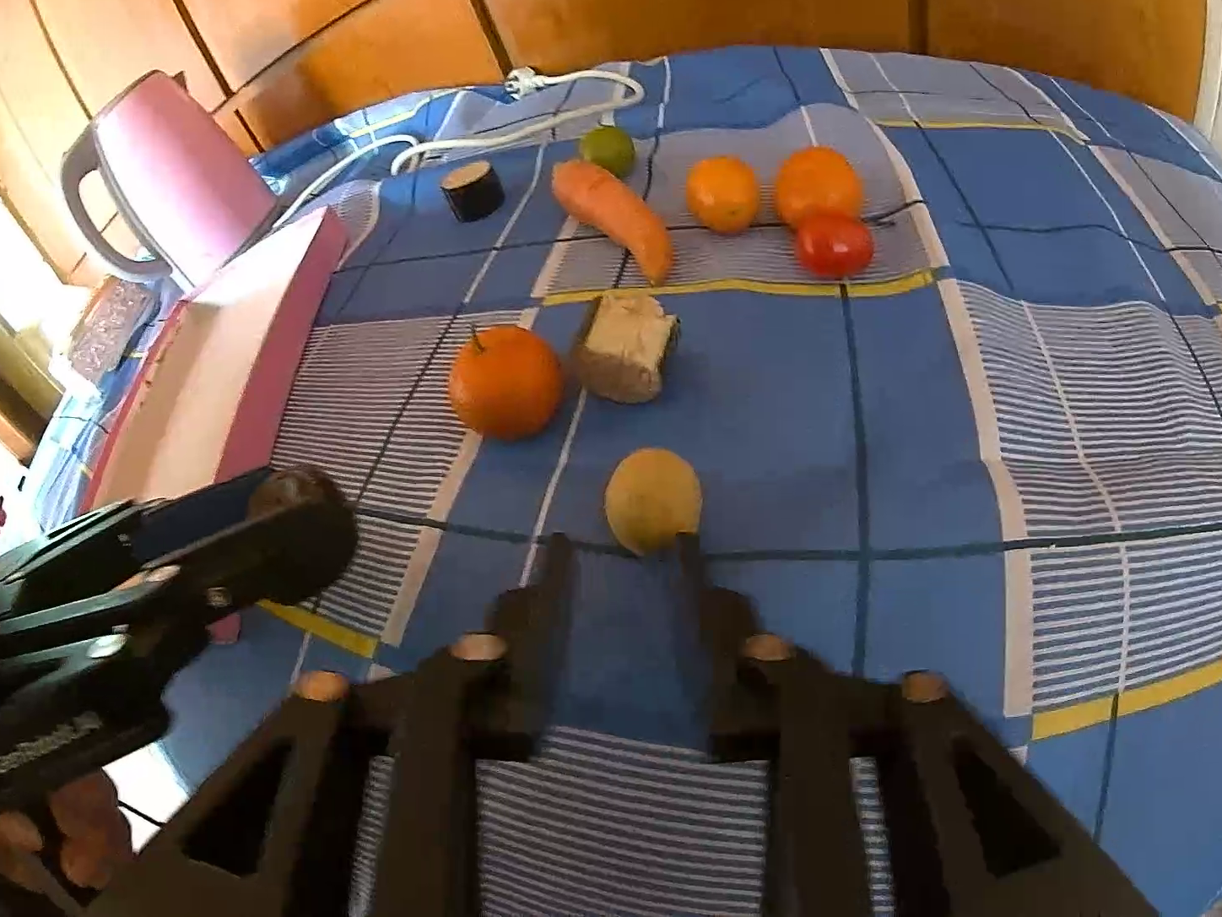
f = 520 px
Query: Splitting the image down the middle, would the left piece hold less or more of the tomato @ (x=835, y=243) than the right piece?
Result: Less.
Query: Would pushing the cut brown chunk @ (x=625, y=348) away from the tomato @ (x=835, y=243) send it rightward in this image?
Result: No.
Query: Assuming they are the same real size, which would fill more of this camera's frame, the dark cylinder @ (x=472, y=192) or the big orange @ (x=506, y=391)?
Result: The big orange.
